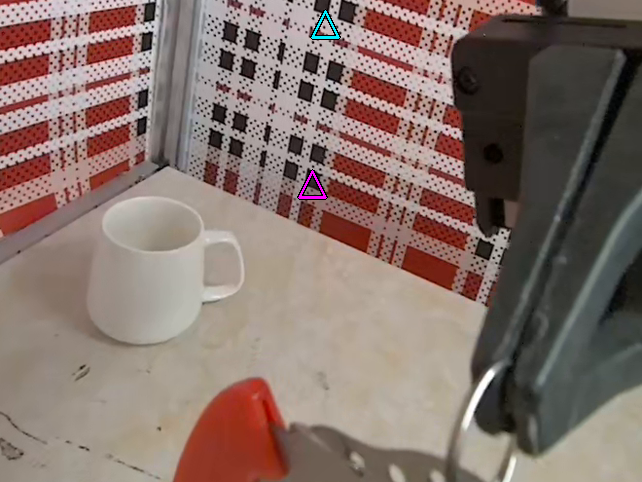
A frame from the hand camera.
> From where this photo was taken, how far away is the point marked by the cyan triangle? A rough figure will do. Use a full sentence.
From the viewpoint of this photo, the point marked by the cyan triangle is 73 cm away.
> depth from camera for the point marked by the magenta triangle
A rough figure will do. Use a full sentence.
Seen from the camera, the point marked by the magenta triangle lies at a depth of 82 cm.
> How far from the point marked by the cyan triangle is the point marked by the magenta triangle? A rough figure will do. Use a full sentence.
Measured point to point, the point marked by the magenta triangle and the point marked by the cyan triangle are 19 cm apart.
